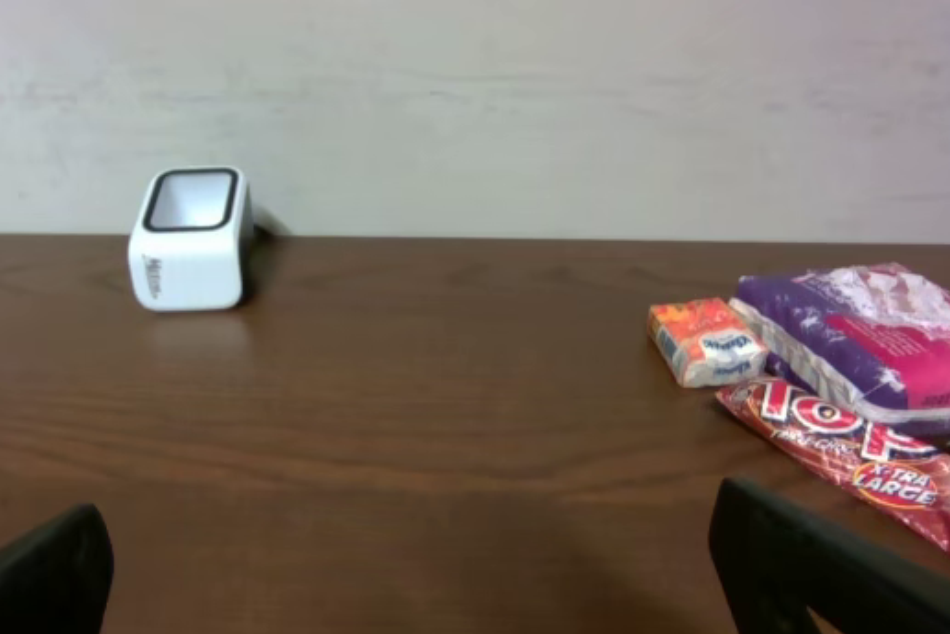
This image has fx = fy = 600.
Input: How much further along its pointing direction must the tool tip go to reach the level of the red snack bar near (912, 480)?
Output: ~16.9 centimeters.
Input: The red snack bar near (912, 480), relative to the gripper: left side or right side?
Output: Right.
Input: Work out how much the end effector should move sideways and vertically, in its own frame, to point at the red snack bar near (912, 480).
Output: 25.9 centimeters right, then 12.2 centimeters down.
